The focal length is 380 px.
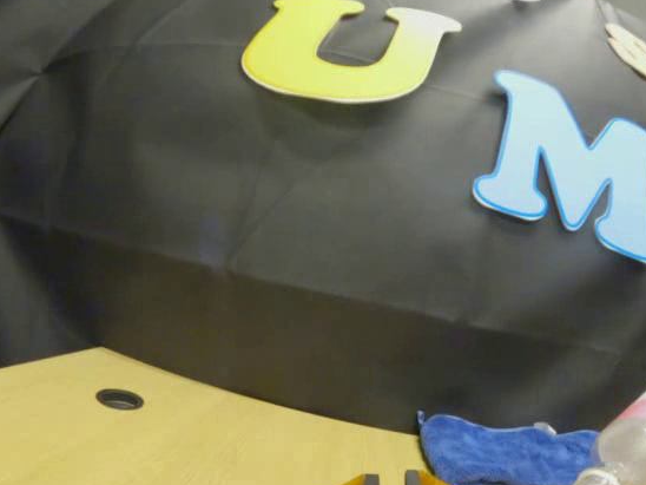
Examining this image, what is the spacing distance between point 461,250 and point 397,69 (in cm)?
34.3

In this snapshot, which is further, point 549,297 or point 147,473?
point 549,297

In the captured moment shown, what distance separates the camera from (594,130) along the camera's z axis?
0.531 m

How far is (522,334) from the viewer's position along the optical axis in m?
0.469

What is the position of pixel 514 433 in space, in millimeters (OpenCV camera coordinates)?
(271, 306, 423)

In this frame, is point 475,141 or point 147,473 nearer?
point 147,473

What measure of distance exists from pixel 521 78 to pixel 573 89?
11.7 cm

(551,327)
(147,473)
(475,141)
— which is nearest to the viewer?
(147,473)

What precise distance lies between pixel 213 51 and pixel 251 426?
0.632m

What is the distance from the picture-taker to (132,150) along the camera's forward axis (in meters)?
0.518

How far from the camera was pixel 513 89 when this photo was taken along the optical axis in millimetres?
550

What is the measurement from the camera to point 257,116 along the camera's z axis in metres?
0.521

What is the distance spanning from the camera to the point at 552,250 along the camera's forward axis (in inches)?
19.20

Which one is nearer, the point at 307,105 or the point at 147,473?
the point at 147,473

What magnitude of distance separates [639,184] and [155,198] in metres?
0.798

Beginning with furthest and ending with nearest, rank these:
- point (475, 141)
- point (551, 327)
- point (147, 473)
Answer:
point (475, 141) → point (551, 327) → point (147, 473)

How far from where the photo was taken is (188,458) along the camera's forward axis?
0.264 meters

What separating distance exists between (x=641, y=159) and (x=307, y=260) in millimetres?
646

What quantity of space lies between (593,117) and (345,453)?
0.747 metres

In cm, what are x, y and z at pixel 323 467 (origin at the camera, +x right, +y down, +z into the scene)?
(-0.8, 24.5, 30.6)

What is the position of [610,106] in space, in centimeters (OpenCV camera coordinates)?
(53.3, -34.5, 54.4)

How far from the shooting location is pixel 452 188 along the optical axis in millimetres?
510

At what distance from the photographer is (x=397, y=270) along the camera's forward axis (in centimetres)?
48.9
